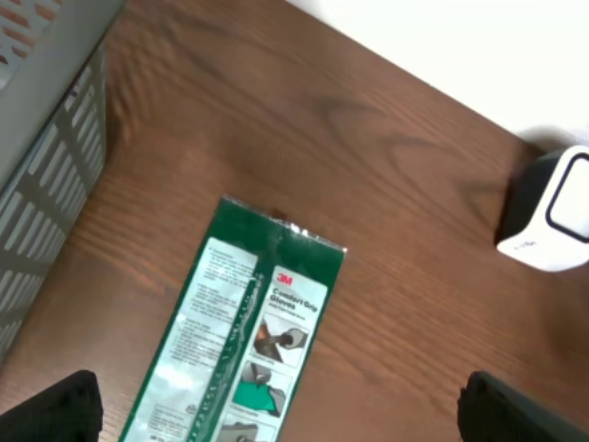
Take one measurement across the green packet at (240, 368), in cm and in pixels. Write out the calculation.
Real size ≈ 13.6 cm
Endpoints: (163, 336), (295, 391)
Apparent size = √((295 - 163)² + (391 - 336)²) = 143 px
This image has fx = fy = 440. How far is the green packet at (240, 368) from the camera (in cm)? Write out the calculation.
Depth = focal length · real size / apparent size = 440 · 13.6 / 143 = 41.8 cm
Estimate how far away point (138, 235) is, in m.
0.41
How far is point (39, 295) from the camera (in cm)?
38.6
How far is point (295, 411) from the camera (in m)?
0.43
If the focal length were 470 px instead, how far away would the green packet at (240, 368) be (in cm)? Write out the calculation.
Depth = focal length · real size / apparent size = 470 · 13.6 / 143 = 44.7 cm
